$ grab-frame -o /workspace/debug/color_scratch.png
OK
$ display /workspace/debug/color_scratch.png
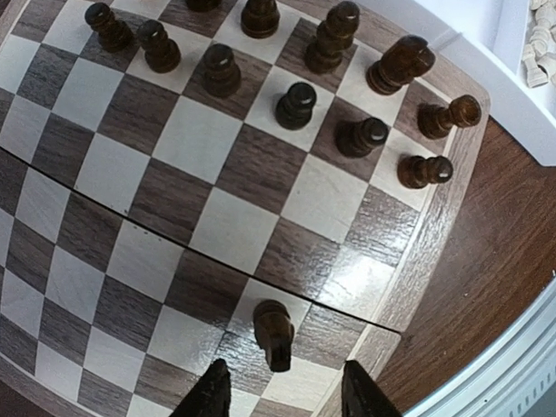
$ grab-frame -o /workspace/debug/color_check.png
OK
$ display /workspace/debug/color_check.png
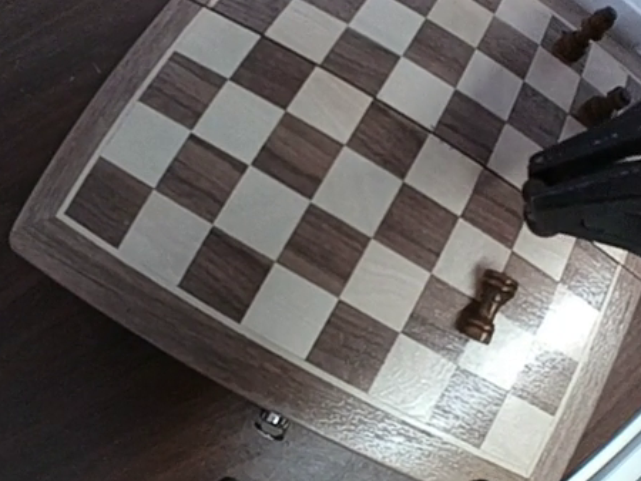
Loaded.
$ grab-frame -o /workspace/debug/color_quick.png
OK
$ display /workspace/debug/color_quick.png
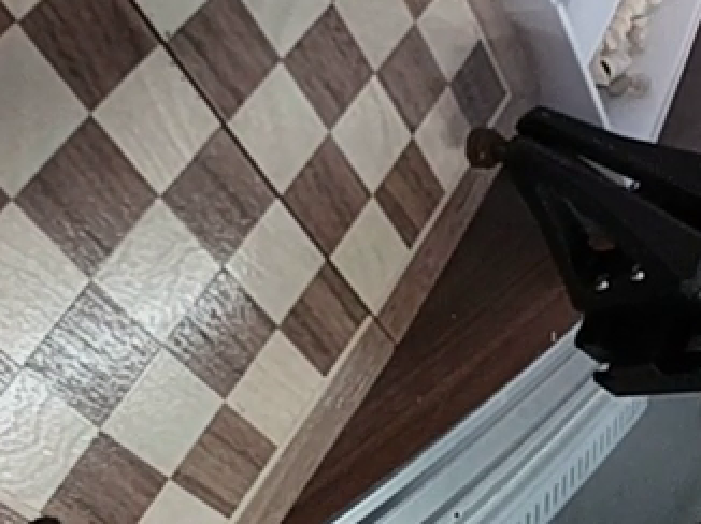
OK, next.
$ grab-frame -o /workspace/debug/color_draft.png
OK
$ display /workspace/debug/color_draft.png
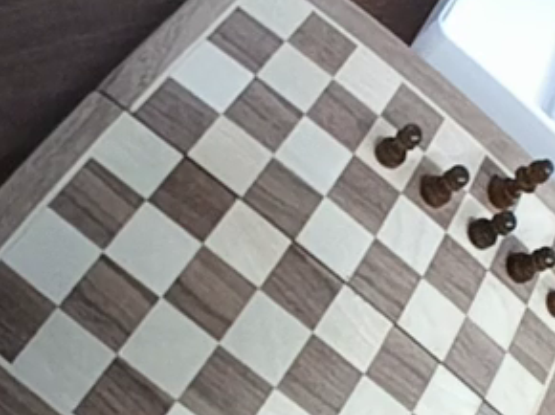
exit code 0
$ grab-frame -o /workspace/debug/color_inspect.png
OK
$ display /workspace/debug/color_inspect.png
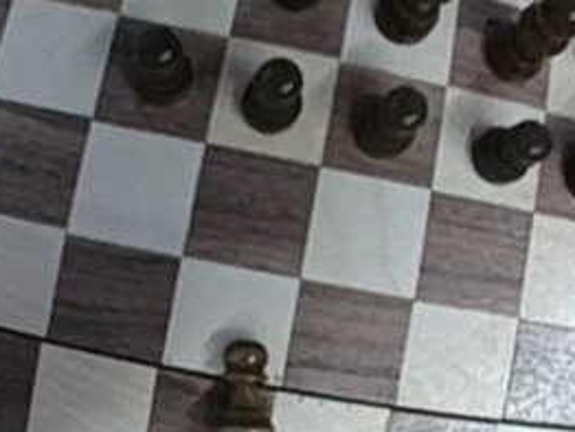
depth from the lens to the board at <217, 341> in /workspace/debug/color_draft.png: 26.1 cm
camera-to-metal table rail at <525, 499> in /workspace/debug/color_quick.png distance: 42.2 cm
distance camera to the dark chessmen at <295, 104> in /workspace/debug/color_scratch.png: 10.3 cm
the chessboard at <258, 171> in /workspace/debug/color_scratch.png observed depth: 12.8 cm
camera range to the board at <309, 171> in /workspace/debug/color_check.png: 20.6 cm
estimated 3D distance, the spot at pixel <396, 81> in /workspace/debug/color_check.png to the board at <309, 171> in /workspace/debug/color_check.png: 6.2 cm
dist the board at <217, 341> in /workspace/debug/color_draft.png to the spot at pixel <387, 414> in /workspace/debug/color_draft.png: 8.5 cm
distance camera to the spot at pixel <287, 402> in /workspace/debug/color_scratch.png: 13.6 cm
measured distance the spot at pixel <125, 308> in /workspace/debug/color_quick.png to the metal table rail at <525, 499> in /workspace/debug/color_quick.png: 31.6 cm
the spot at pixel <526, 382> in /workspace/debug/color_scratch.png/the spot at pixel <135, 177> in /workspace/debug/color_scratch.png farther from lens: the spot at pixel <526, 382> in /workspace/debug/color_scratch.png
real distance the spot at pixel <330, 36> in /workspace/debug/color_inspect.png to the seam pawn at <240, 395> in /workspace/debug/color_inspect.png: 9.8 cm
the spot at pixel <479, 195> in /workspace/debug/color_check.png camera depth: 21.4 cm
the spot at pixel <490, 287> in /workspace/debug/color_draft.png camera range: 31.8 cm
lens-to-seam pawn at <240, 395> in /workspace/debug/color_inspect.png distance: 18.0 cm
